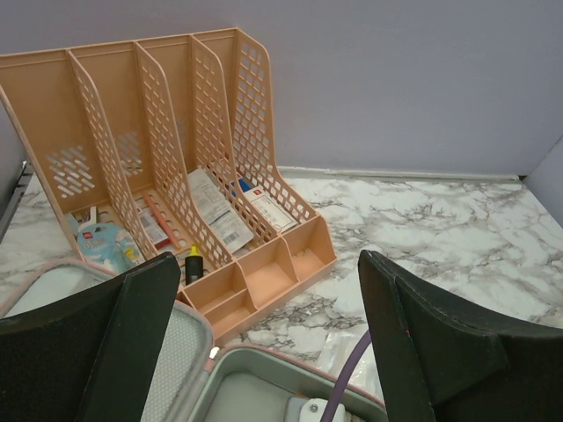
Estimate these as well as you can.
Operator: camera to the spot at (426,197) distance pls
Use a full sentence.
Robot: The distance between the lens and the spot at (426,197) is 767 millimetres.
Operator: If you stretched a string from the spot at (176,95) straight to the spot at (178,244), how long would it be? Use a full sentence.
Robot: A straight line from the spot at (176,95) to the spot at (178,244) would be 235 millimetres long.
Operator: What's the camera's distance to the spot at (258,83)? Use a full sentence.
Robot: Seen from the camera, the spot at (258,83) lies at a depth of 535 millimetres.
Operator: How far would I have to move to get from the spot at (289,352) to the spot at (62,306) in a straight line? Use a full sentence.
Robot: Taking depth into account, the spot at (289,352) and the spot at (62,306) are 439 millimetres apart.
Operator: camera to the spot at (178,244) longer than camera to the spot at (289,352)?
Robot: Yes.
